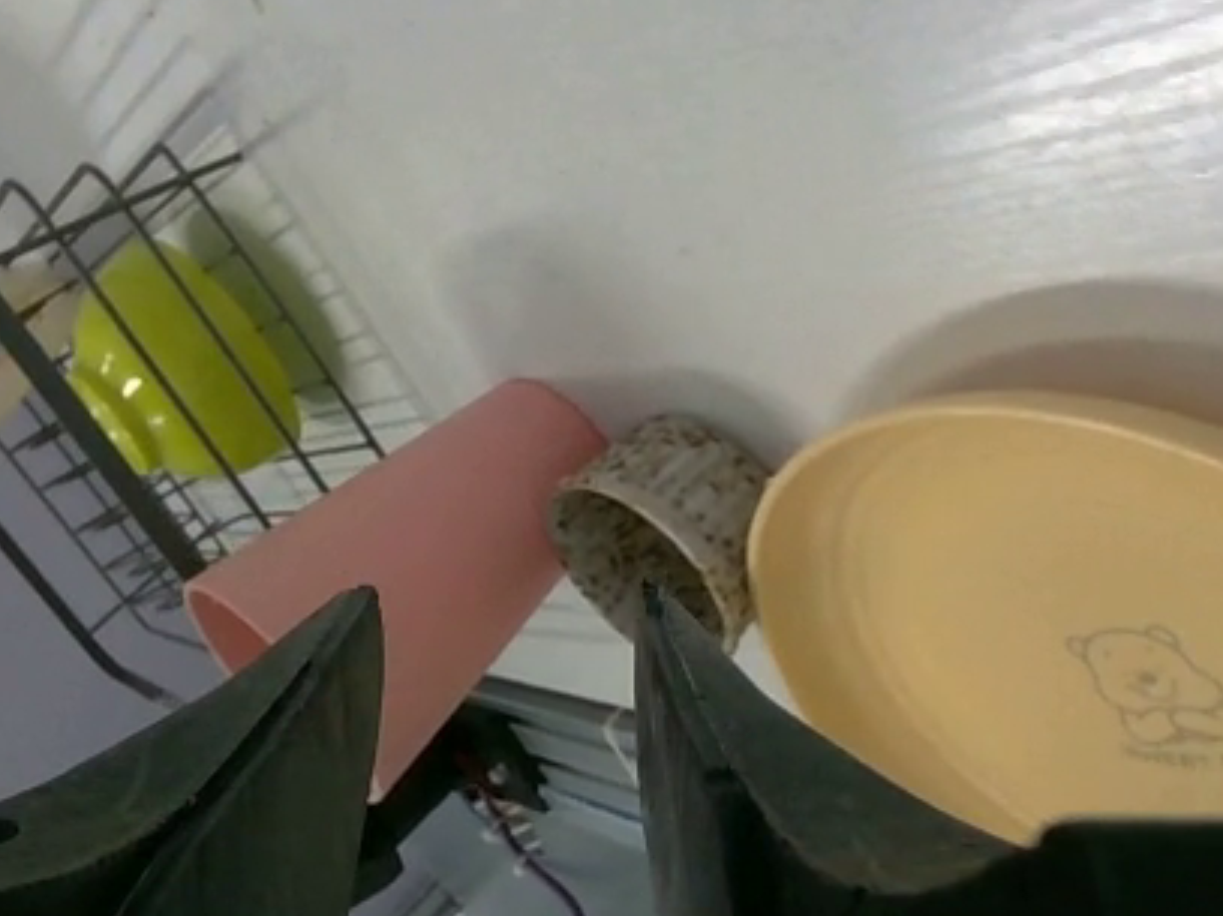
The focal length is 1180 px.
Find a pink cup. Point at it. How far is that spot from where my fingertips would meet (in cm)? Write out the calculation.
Where the fingertips would meet: at (503, 614), depth ~ 14.9 cm
Pink cup: at (440, 527), depth ~ 35.5 cm
Ahead = object depth - fingertip depth = 35.5 - 14.9 = 20.6 cm
Right of the fingertips ~ -2.7 cm
Down from the fingertips ~ -0.1 cm
Total distance = sqrt(ahead**2 + right**2 + down**2) = sqrt(20.6**2 + (-2.7)**2 + (-0.1)**2) = 20.8 cm
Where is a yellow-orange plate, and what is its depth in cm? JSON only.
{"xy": [1053, 608], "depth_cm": 28.4}
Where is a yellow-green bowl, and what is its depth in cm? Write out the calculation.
Location: (226, 376)
Edge pixels: (102, 272), (246, 469)
Size in the image = sqrt((246 - 102)**2 + (469 - 272)**2) = 244 px
True size ~ 9.8 cm
Depth = focal length * true size / size in the image = 1180 * 9.8 / 244 = 47.4 cm
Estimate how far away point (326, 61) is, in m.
0.366
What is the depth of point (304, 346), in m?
0.480
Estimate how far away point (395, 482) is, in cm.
36.7
